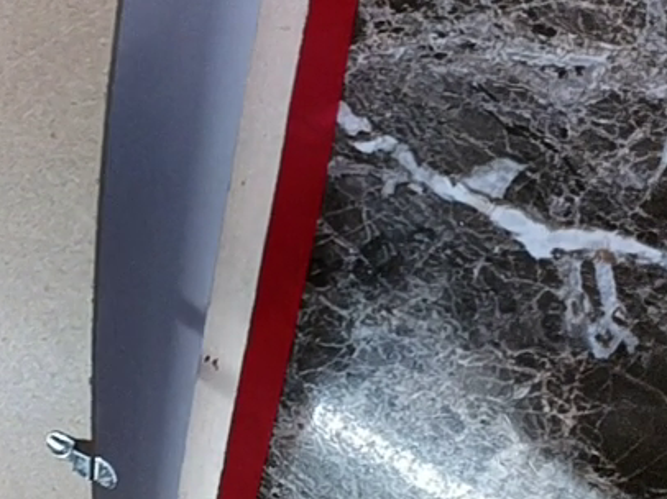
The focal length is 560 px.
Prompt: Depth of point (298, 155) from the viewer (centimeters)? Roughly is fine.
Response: 14 centimeters

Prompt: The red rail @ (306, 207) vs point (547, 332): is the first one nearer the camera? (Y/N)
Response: N

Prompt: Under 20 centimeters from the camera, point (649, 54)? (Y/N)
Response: Y

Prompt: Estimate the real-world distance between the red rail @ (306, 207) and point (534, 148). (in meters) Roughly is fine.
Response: 0.06 meters

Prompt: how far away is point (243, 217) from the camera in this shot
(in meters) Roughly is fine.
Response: 0.15 meters

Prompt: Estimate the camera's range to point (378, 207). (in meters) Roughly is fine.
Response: 0.14 meters

